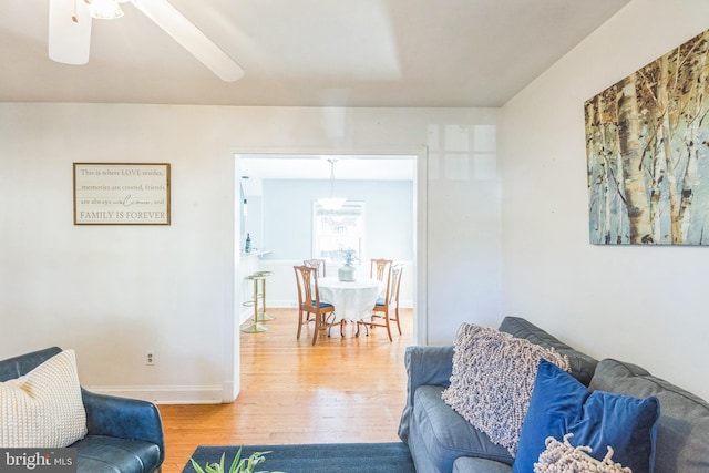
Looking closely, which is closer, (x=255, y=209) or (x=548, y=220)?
(x=548, y=220)

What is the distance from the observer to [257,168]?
555 cm

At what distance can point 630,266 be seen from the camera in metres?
1.49

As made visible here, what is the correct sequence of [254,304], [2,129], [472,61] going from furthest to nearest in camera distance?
1. [254,304]
2. [2,129]
3. [472,61]

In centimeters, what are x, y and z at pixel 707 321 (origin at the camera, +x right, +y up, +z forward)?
(124, -30, 118)

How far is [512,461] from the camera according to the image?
1363 millimetres

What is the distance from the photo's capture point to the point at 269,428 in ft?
7.72

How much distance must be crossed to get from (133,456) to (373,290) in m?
3.16

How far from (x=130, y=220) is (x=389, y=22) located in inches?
95.5

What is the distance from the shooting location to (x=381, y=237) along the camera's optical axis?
21.0ft

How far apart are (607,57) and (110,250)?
3517mm

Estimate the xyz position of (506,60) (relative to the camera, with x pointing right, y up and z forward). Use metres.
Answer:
(0.91, 1.05, 2.00)

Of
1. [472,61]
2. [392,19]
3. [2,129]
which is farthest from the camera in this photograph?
[2,129]

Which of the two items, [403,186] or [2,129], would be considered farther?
[403,186]

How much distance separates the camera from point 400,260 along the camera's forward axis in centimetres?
638

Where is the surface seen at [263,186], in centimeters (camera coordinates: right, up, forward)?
(-171, 94, 629)

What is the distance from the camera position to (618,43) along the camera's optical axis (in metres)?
1.55

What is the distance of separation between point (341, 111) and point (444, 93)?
2.69 ft

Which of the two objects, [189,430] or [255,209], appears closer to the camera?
[189,430]

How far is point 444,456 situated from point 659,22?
1.97m

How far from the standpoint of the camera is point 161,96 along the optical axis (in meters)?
2.54

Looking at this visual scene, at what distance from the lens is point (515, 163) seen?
2.53m

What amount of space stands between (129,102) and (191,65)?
100 centimetres
